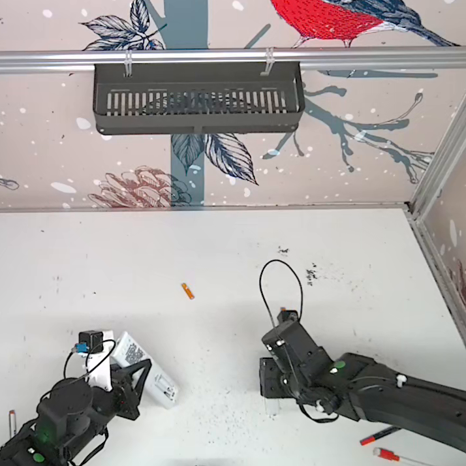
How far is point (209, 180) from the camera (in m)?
1.243
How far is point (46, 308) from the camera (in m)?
1.066
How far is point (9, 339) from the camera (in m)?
1.011
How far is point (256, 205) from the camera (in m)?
1.288
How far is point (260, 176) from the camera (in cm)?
123.4
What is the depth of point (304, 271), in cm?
111.8
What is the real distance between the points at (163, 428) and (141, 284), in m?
0.336
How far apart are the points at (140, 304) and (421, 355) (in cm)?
59.4
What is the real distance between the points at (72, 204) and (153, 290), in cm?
38.0
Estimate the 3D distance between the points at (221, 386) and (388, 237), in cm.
59.3
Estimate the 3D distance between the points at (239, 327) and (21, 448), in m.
0.510
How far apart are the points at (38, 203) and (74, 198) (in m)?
0.106
